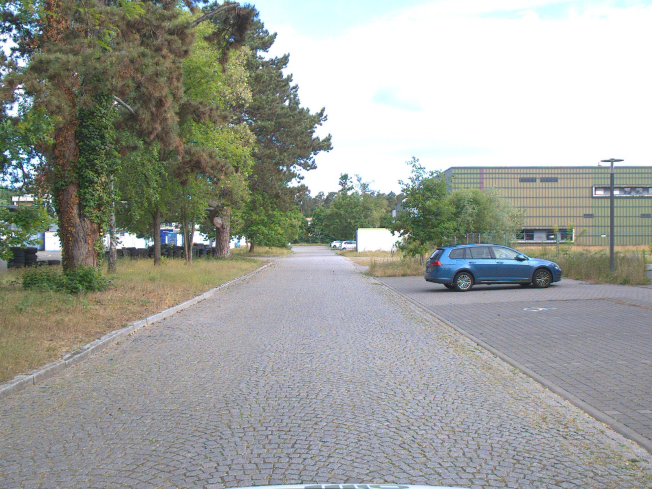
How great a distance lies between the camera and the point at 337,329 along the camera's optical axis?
1190 centimetres

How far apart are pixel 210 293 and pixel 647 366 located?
1428 cm

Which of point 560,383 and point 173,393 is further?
point 560,383

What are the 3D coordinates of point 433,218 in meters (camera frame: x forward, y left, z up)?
(33.90, -5.55, 1.28)

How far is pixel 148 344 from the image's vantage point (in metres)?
10.5

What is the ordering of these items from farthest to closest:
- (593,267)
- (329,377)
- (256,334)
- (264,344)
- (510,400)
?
1. (593,267)
2. (256,334)
3. (264,344)
4. (329,377)
5. (510,400)

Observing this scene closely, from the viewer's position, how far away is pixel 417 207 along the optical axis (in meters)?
32.8

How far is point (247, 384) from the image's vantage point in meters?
7.39

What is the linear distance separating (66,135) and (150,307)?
4.56 meters

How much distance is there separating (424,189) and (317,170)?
52.5 feet

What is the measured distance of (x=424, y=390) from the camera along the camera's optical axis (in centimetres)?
711

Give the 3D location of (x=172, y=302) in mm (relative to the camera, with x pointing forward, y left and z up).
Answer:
(15865, 3695, -1338)

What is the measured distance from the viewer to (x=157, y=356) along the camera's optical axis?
925 centimetres

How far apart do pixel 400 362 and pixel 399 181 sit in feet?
82.7

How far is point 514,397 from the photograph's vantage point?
6981 mm

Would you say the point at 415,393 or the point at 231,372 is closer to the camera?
the point at 415,393

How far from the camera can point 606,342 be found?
10.7 m

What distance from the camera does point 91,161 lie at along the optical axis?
15.8 m

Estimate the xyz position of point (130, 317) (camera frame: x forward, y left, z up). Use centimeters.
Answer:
(1270, 379, -134)

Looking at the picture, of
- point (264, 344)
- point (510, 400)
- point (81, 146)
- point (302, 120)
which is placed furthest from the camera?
point (302, 120)

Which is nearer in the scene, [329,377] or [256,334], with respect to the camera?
[329,377]

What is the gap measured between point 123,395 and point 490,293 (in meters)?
15.3

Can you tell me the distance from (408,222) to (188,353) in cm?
2380
